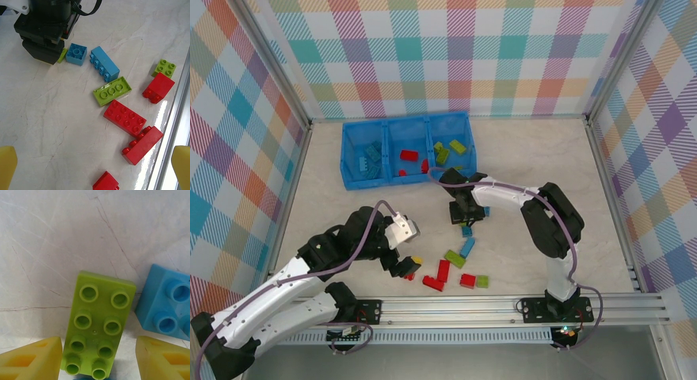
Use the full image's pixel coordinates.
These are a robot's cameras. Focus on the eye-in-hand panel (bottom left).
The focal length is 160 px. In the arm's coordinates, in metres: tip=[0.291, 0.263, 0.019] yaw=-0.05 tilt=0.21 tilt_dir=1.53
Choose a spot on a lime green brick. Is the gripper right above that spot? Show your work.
Lime green brick: pixel (95, 332)
Where the gripper would land: (98, 344)
Offset right in the image ≈ -0.001 m
Offset up in the image ≈ 0.010 m
Image right, in the arm's axes = (cos(yaw), sin(yaw)) = (cos(-0.05), sin(-0.05)) = (0.999, -0.050)
Image up, in the arm's axes = (-sin(yaw), cos(yaw)) = (0.050, 0.999)
Move = offset right × image right + offset up × image up = -0.001 × (0.999, -0.050) + 0.010 × (0.050, 0.999) = (0.000, 0.010) m
New position = tip + move = (0.291, 0.263) + (0.000, 0.010) = (0.291, 0.273) m
Length of the move = √(0.000² + 0.010²) = 0.010 m
Lined up (within 0.02 m)? 0.010 < 0.02, so yes
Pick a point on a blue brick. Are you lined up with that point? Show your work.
Blue brick: pixel (184, 312)
Where the gripper would land: (98, 344)
Offset right in the image ≈ 0.042 m
Offset up in the image ≈ 0.025 m
Image right, in the arm's axes = (cos(yaw), sin(yaw)) = (cos(-0.05), sin(-0.05)) = (0.999, -0.050)
Image up, in the arm's axes = (-sin(yaw), cos(yaw)) = (0.050, 0.999)
Move = offset right × image right + offset up × image up = 0.042 × (0.999, -0.050) + 0.025 × (0.050, 0.999) = (0.043, 0.023) m
New position = tip + move = (0.291, 0.263) + (0.043, 0.023) = (0.334, 0.286) m
Length of the move = √(0.043² + 0.023²) = 0.049 m
Lined up (within 0.02 m)? 0.049 ≥ 0.02, so no
